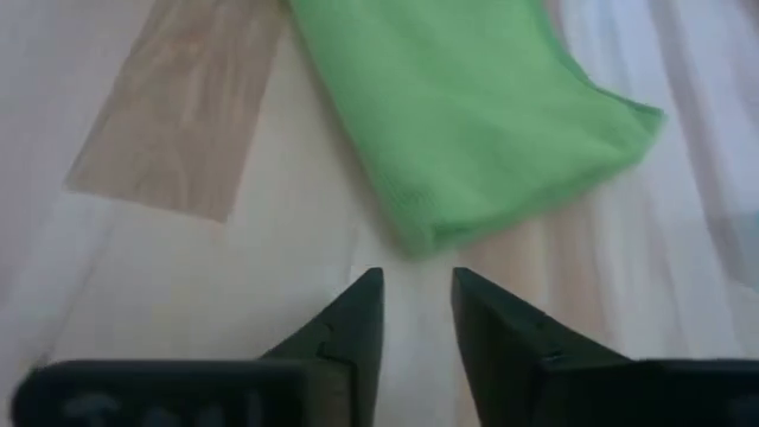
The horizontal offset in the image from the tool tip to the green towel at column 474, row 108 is 3 cm to the right.
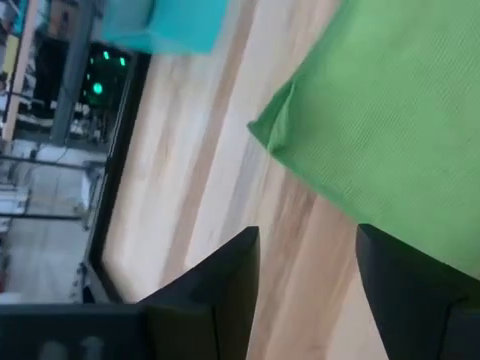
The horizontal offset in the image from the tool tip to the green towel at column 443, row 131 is 7 cm to the right.
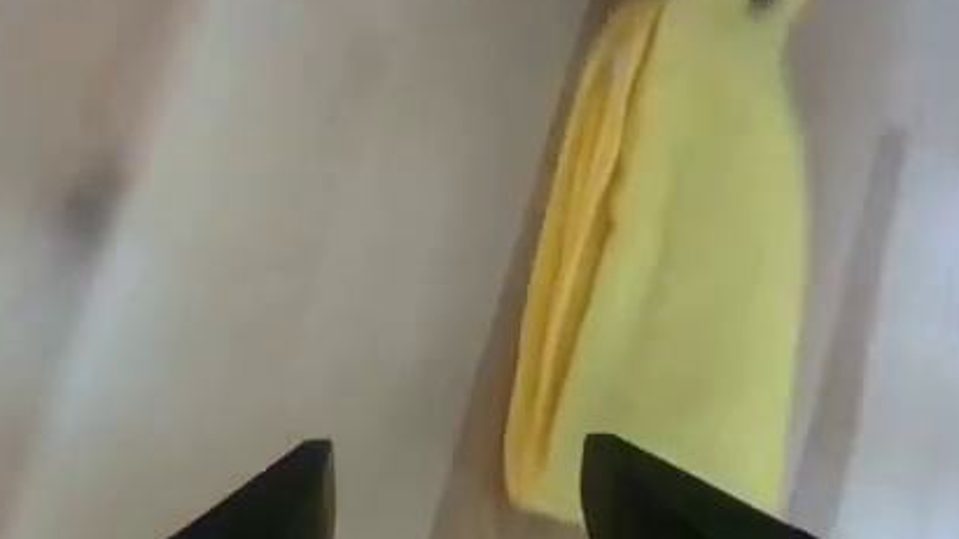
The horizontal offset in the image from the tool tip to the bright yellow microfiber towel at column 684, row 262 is 6 cm to the right.
